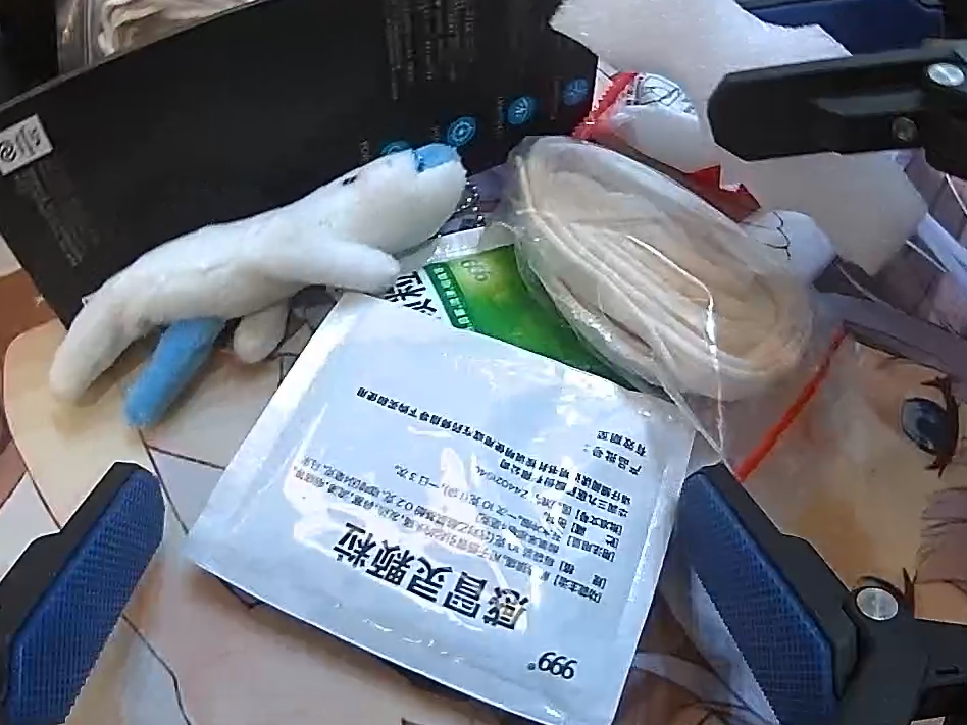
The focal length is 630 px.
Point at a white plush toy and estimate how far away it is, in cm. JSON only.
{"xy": [343, 232], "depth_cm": 14.3}
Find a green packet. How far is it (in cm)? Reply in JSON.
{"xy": [479, 288], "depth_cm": 14.9}
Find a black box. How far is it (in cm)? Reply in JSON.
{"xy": [230, 117], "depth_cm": 13.5}
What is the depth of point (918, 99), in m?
0.080
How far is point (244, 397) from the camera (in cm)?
14.5
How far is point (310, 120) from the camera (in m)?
0.146
